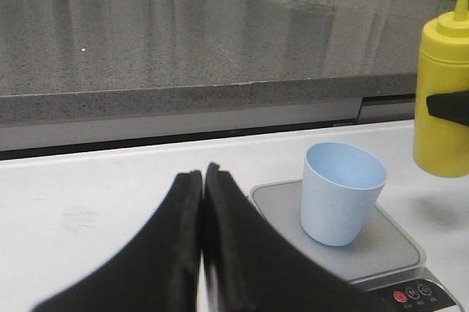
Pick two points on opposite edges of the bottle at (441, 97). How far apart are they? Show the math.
Physical span ≈ 17.0 cm
Edges: (441, 14), (441, 176)
Apparent span = 176 − 14 = 162 px
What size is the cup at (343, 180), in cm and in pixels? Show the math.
Physical span ≈ 9.7 cm
Edges: (338, 245), (347, 144)
Apparent span = √((347 − 338)² + (245 − 144)²) = 101 px
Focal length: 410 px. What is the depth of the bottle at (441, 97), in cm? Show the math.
Depth = focal length × physical span / apparent span = 410 × 17.0 / 162 = 43.0 cm
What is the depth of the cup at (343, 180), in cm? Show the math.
Depth = focal length × physical span / apparent span = 410 × 9.7 / 101 = 39.4 cm
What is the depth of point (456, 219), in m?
0.504
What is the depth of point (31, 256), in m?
0.413
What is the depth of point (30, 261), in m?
0.408
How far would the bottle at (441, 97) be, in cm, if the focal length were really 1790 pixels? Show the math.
Depth = focal length × physical span / apparent span = 1790 × 17.0 / 162 = 187.8 cm
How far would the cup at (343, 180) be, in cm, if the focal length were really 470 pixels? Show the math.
Depth = focal length × physical span / apparent span = 470 × 9.7 / 101 = 45.1 cm
